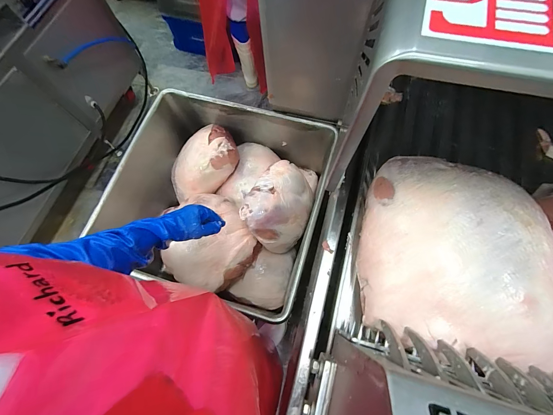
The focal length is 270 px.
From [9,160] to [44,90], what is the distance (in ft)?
1.29

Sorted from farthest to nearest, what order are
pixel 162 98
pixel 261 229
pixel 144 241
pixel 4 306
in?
pixel 162 98 > pixel 261 229 > pixel 144 241 > pixel 4 306

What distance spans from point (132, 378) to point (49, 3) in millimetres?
1630

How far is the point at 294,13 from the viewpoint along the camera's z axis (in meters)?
0.76

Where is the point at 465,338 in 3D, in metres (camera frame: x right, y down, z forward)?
(0.225, 0.155, 0.318)

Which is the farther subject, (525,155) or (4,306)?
(525,155)

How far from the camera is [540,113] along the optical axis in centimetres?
56.0

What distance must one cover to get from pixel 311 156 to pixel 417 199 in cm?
81.7

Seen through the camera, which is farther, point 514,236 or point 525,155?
point 525,155

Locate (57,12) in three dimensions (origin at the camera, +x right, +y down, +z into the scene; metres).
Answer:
(-0.965, -0.859, 1.183)

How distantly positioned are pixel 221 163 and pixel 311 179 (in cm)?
41.4

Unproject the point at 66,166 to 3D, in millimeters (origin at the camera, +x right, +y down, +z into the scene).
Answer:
(-1189, -233, 1519)

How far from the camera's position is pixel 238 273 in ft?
3.14

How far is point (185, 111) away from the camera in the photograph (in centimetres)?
110.1

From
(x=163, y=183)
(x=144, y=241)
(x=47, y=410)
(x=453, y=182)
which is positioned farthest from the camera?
(x=163, y=183)

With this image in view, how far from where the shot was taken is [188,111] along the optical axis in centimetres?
110.1

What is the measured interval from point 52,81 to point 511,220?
1758 millimetres

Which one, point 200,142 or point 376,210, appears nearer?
point 376,210

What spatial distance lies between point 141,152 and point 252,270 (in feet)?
2.12

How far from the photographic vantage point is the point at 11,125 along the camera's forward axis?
1255 millimetres

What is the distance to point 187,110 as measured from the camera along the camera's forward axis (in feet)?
3.59

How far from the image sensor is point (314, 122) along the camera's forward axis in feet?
3.01

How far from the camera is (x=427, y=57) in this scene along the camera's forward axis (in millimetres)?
211
